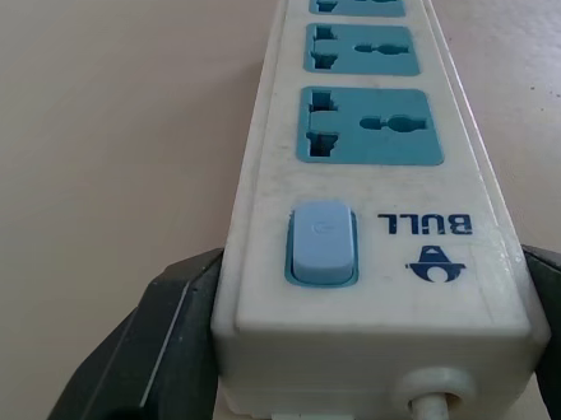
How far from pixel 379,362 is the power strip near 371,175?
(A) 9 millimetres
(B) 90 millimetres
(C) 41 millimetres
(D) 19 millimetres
C
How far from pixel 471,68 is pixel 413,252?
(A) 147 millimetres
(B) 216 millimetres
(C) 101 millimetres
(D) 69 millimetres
A
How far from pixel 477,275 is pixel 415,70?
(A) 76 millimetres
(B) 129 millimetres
A
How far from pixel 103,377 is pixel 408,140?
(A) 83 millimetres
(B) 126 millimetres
A
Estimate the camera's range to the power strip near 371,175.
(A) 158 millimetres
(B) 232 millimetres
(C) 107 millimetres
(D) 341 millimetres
C
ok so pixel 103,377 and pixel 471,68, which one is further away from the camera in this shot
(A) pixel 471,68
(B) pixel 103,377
A
